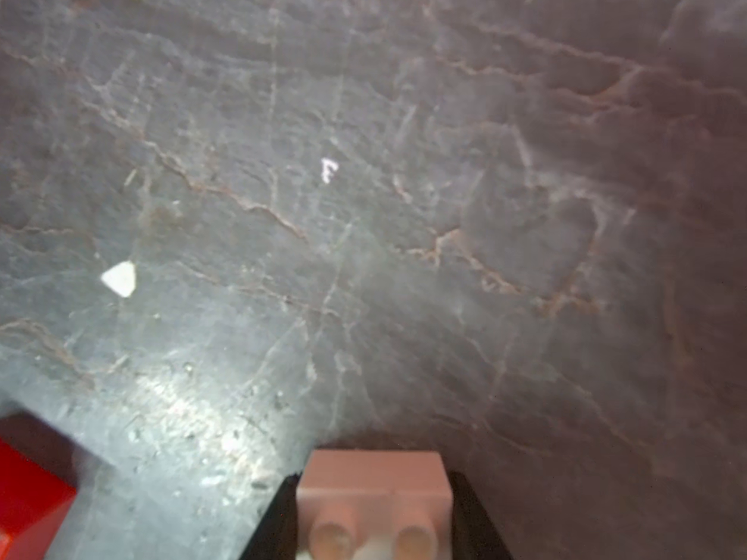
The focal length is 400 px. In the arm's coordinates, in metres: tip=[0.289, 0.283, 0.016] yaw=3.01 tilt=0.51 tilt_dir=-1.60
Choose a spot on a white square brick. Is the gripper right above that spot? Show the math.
White square brick: pixel (373, 518)
Going straight down, the gripper lands at: (366, 502)
Error right in the picture ≈ 0.003 m
Error up in the picture ≈ 0.003 m
Picture right, in the arm's axes = (cos(yaw), sin(yaw)) = (cos(3.01), sin(3.01)) = (-0.991, 0.131)
Picture up, in the arm's axes = (-sin(yaw), cos(yaw)) = (-0.131, -0.991)
Move = error right × picture right + error up × picture up = 0.003 × (-0.991, 0.131) + 0.003 × (-0.131, -0.991) = (-0.003, -0.003) m
Goal = tip + move = (0.289, 0.283) + (-0.003, -0.003) = (0.286, 0.280) m
Length of the move = √((-0.003)² + (-0.003)²) = 0.004 m
Lined up (within 0.02 m)? 0.004 < 0.02, so yes
